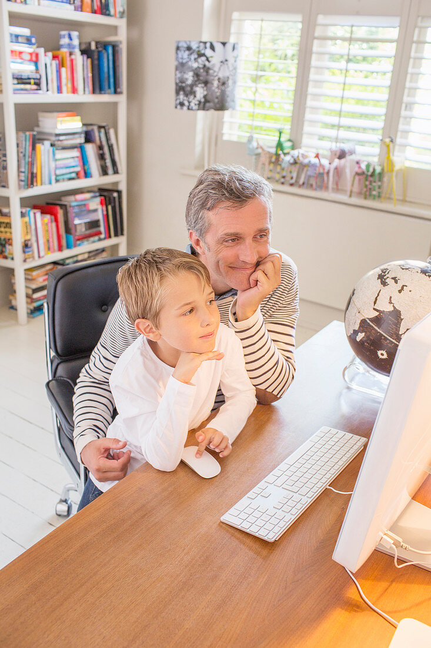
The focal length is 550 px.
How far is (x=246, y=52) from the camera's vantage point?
3.52 m

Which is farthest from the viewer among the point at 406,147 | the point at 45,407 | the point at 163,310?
the point at 406,147

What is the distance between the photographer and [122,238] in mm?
3953

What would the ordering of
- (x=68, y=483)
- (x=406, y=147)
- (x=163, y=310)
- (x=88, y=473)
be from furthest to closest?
(x=406, y=147)
(x=68, y=483)
(x=88, y=473)
(x=163, y=310)

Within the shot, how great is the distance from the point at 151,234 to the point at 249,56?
138 centimetres

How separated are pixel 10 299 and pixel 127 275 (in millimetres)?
2756

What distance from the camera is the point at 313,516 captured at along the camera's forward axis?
0.93 m

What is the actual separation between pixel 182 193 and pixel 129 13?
123 centimetres

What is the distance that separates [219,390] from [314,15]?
279cm

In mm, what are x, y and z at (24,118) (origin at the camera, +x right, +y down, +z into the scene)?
(-1180, -1265, 3410)

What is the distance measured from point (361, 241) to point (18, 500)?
7.48 ft

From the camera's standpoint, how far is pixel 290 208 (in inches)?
134

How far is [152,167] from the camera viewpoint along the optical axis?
3.95m

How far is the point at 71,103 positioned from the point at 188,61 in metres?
1.11

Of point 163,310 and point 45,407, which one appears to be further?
point 45,407

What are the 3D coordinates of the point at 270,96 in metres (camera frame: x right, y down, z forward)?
(0.35, -1.44, 3.50)

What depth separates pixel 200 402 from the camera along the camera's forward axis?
1.14 metres

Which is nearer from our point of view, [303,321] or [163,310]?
[163,310]

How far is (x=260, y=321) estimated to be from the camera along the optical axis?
1.25m

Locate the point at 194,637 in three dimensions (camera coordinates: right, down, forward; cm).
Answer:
(-3, 40, 70)

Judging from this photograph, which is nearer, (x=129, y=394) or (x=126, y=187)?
(x=129, y=394)

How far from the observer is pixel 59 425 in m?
1.52

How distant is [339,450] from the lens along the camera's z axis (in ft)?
3.65
